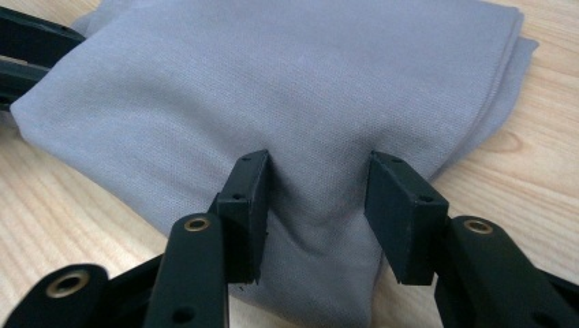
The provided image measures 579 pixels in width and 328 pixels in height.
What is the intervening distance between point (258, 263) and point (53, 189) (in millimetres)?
121

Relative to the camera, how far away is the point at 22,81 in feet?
0.405

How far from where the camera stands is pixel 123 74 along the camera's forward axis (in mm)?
120

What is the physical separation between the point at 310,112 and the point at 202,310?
7.7cm

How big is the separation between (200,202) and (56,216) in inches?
3.22

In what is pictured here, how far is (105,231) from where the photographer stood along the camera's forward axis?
4.89 inches

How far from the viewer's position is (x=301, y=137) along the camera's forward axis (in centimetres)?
9.7

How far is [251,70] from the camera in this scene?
105 mm

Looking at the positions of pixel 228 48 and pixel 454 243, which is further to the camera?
pixel 228 48

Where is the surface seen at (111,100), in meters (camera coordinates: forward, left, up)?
(0.113, 0.068, 0.024)

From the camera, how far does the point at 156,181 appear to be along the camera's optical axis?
3.96 inches

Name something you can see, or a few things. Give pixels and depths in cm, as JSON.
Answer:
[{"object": "cloth", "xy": [307, 82], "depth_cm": 11.5}]

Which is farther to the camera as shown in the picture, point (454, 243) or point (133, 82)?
point (133, 82)

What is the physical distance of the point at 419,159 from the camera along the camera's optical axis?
0.098 meters

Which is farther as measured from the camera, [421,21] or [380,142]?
[421,21]

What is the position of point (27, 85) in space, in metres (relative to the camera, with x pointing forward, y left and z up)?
(0.124, 0.110, 0.033)

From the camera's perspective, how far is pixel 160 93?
4.63 inches

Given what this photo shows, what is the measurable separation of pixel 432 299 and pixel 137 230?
11.5cm
